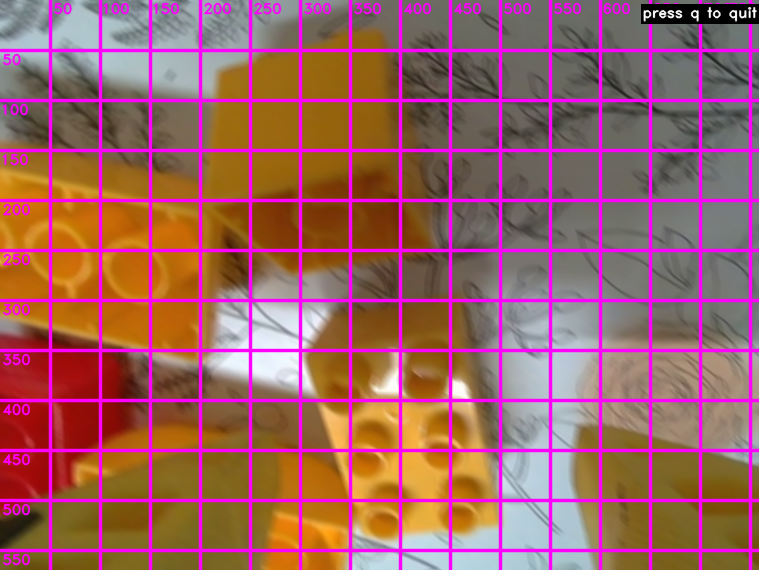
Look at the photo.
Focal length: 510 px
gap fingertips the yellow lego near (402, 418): 11 mm
